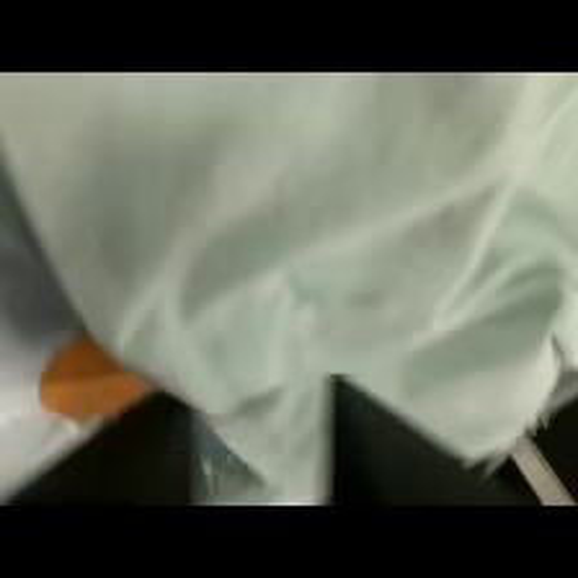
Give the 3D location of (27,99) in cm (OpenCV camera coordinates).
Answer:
(-4.0, -3.3, 10.3)

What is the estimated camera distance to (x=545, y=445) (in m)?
0.583

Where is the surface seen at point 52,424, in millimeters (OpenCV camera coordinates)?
(-58, 33, 165)

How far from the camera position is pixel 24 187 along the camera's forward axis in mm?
114

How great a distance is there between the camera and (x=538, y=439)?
0.588 metres

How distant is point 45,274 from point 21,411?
0.045 meters

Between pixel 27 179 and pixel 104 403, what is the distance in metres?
0.075

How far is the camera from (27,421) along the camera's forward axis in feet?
0.520

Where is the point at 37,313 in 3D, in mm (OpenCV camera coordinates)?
(-51, 3, 135)

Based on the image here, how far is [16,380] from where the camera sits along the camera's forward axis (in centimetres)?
14.6

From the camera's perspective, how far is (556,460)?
0.574m

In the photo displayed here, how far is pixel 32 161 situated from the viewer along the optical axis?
0.367 ft

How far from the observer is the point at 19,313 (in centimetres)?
13.2

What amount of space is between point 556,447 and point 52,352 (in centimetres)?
55.4

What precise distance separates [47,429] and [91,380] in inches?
0.79

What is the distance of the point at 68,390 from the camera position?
15.8 centimetres

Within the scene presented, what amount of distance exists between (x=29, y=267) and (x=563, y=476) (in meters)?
0.569
